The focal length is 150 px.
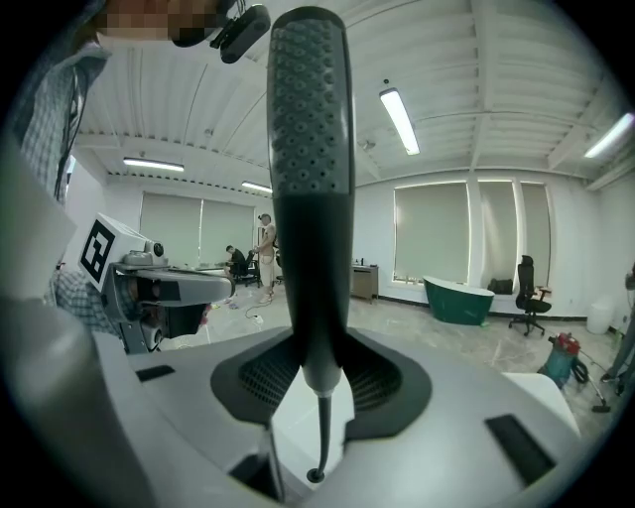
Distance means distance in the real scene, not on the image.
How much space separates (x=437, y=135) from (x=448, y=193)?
1292 mm

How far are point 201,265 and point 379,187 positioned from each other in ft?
17.642

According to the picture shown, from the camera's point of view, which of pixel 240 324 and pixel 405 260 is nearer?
pixel 240 324

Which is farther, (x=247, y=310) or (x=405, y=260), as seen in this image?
(x=405, y=260)

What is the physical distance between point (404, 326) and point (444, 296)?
2.678 feet

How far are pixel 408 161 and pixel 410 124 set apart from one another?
148.9 cm

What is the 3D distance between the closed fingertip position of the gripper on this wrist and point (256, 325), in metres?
2.282

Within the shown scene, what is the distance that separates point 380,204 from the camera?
10.910ft

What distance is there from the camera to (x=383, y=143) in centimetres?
207.3

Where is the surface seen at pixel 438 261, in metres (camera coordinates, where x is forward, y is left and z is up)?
(2.585, -2.377, -0.190)

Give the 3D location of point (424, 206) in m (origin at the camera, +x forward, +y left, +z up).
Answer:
(2.751, -2.198, 0.965)

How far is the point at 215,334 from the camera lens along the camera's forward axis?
1.549 metres

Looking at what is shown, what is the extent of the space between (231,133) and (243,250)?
372.6cm

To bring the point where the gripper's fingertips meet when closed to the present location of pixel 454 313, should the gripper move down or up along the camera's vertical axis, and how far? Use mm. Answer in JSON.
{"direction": "down", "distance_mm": 917}

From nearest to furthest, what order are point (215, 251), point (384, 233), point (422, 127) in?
point (422, 127), point (384, 233), point (215, 251)

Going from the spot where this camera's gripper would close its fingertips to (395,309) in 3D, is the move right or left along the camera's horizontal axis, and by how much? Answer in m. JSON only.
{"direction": "right", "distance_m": 1.480}

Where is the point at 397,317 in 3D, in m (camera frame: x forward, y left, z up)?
(2.328, -1.333, -1.134)

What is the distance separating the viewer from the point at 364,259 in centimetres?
355.8

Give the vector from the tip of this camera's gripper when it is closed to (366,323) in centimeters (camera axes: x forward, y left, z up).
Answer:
(204.5, -72.0, -106.9)

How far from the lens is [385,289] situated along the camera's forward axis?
322.9 centimetres

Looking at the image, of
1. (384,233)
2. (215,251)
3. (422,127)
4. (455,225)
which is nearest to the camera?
(422,127)

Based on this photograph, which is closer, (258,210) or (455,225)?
(455,225)

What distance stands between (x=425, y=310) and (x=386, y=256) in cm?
140.5

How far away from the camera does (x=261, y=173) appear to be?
3.140 metres

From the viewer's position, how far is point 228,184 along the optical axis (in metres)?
3.633

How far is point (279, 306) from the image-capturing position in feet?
9.035

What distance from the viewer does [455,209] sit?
2320mm
